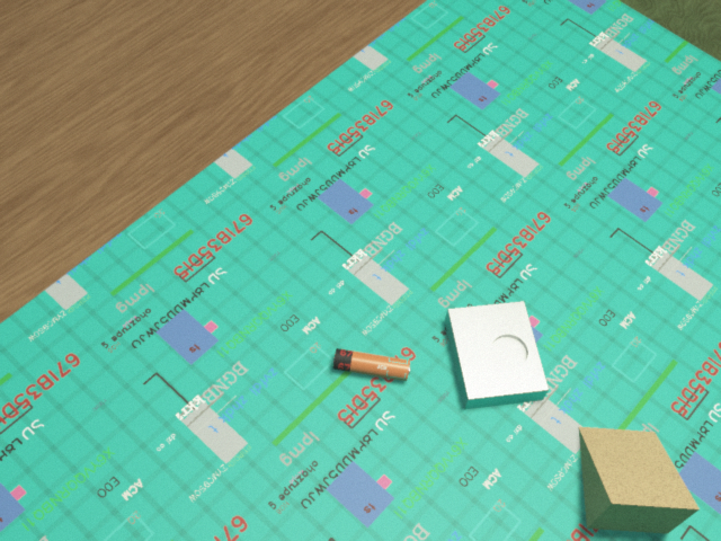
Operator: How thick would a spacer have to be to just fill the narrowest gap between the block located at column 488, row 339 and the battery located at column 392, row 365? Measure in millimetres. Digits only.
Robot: 41
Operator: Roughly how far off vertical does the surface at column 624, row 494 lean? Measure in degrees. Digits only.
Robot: 52
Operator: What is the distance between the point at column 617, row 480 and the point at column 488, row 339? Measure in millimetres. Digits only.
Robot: 160
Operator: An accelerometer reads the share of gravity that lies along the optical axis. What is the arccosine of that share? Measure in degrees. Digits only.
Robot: 32
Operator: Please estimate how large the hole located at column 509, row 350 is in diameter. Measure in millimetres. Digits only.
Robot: 32
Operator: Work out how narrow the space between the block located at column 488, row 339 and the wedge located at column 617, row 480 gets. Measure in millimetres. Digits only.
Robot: 37
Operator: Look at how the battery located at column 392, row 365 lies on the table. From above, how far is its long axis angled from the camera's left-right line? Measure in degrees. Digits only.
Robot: 9
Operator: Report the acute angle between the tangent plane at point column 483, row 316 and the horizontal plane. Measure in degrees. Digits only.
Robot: 0
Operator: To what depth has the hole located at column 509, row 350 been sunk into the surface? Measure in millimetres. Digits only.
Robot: 6
